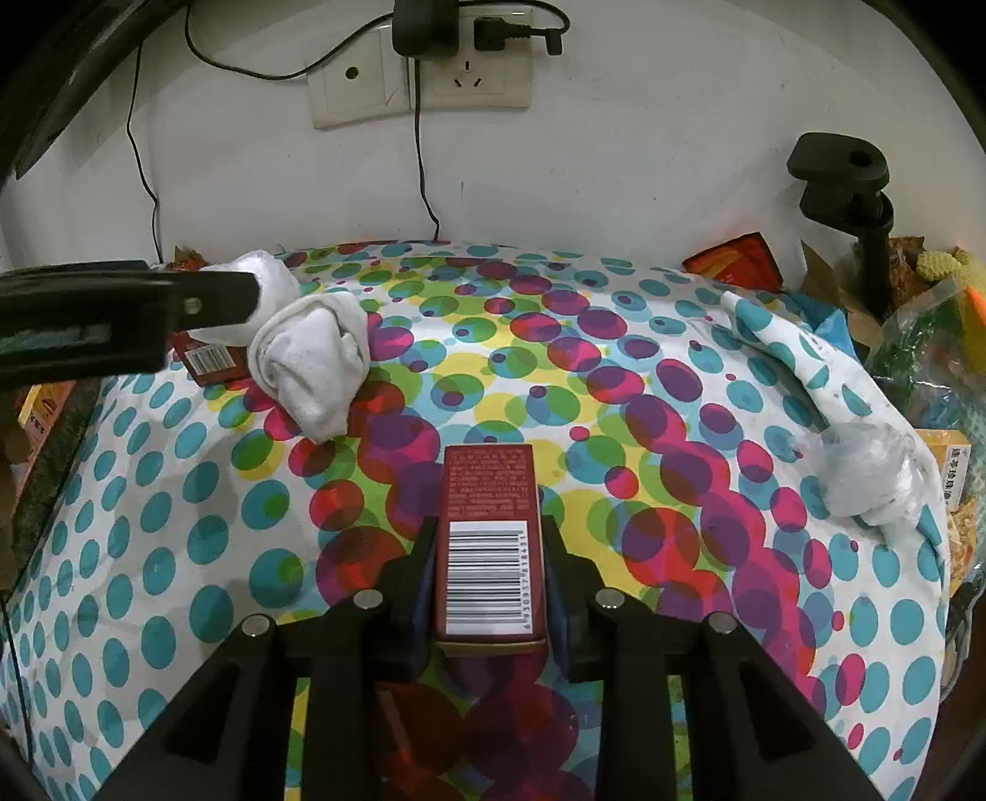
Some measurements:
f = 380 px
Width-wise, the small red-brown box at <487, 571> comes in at 2.8 cm.
